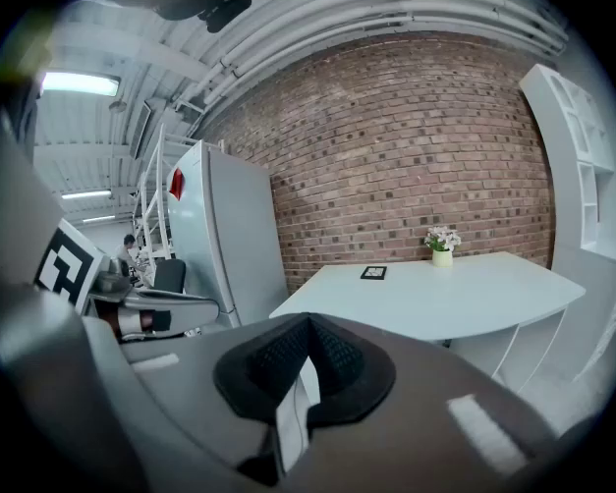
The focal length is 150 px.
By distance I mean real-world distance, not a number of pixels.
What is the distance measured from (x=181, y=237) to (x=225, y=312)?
0.494m

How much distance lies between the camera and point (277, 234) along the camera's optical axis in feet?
3.782

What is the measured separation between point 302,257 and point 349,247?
1.174 feet

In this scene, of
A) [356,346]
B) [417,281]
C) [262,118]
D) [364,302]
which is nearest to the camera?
[356,346]

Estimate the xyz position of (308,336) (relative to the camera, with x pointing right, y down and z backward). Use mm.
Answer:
(1, 67, -101)

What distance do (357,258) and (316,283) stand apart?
0.347m

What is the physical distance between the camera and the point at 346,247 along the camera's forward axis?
0.938m

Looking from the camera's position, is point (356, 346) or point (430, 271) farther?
point (430, 271)

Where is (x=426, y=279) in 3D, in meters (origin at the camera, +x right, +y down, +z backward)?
(0.503, 0.144, -0.525)

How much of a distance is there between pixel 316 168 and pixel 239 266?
0.770 meters

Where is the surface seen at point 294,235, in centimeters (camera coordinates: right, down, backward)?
(-10.1, -8.3, -108.6)

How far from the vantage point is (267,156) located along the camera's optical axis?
1052mm

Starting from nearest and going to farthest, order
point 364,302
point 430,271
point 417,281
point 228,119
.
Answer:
point 364,302
point 417,281
point 430,271
point 228,119

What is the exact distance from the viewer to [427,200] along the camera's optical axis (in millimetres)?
672

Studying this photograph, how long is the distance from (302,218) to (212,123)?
173.1 cm

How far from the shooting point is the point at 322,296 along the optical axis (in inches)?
23.32

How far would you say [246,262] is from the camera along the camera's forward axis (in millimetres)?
775

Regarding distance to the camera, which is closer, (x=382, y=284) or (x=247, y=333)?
(x=247, y=333)

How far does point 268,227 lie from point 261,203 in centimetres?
16.4

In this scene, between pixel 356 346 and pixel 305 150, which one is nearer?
pixel 356 346

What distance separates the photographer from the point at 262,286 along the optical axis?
0.881 metres

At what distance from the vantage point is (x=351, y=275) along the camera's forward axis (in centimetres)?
74.8

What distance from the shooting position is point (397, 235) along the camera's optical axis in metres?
0.787
